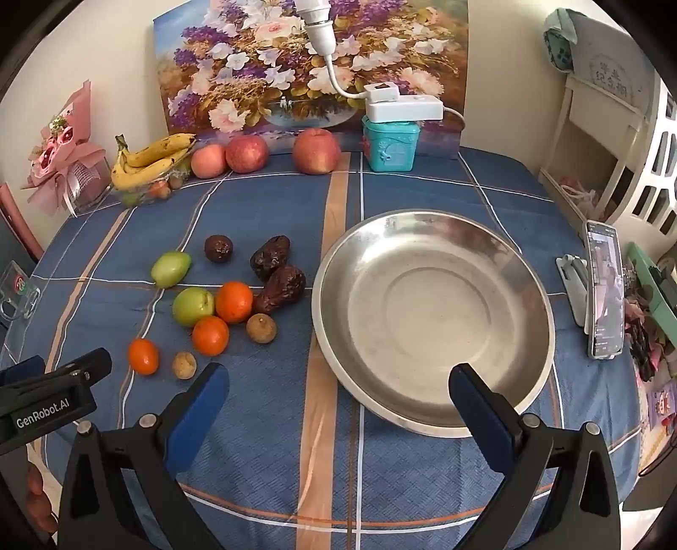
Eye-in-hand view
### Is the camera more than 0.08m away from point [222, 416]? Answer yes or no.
yes

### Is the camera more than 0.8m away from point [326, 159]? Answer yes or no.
no

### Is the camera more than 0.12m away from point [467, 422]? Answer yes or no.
no

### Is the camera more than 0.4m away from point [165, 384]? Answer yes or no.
no

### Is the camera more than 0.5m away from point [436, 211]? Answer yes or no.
no

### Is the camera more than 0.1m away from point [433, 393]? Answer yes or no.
yes

